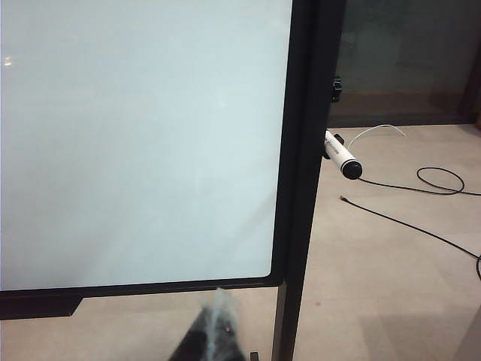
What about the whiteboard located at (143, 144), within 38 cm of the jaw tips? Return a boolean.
true
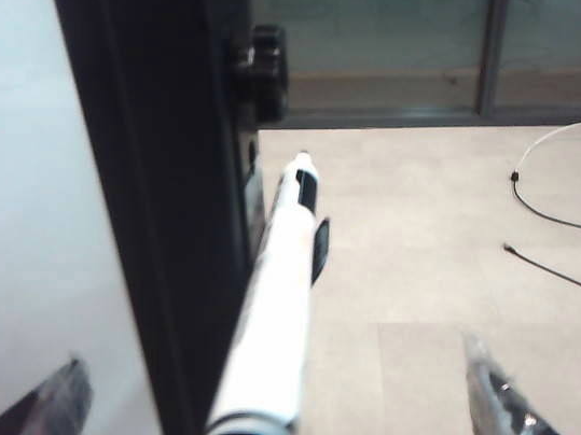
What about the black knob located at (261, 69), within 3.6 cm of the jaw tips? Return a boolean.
false
